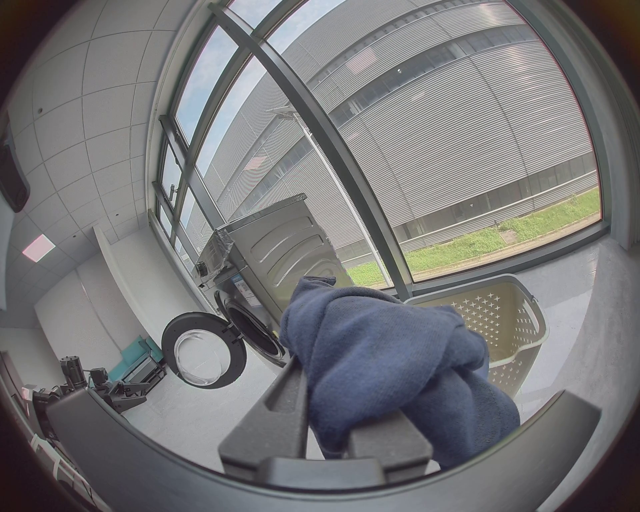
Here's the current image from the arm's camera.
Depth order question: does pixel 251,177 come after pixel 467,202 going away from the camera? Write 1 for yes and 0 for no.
1

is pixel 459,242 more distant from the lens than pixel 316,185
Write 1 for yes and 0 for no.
0

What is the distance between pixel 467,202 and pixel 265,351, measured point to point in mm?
The distance is about 1229 mm.

